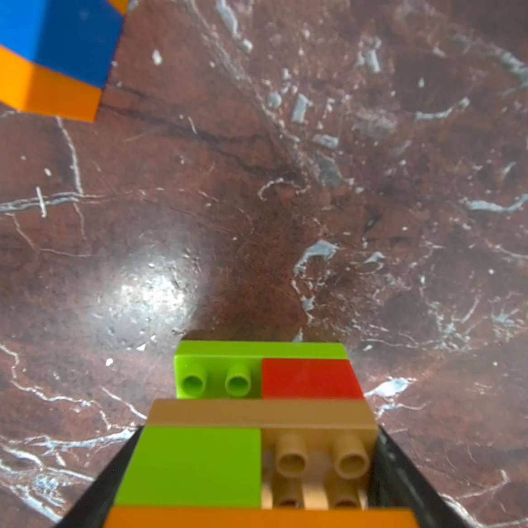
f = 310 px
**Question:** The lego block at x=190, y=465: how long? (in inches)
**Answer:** Roughly 1.2 inches.

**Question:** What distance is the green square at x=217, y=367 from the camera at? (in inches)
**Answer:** Roughly 4.3 inches.

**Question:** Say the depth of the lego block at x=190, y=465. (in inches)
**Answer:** Roughly 2.8 inches.

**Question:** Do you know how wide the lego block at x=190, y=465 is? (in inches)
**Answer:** Roughly 0.7 inches.

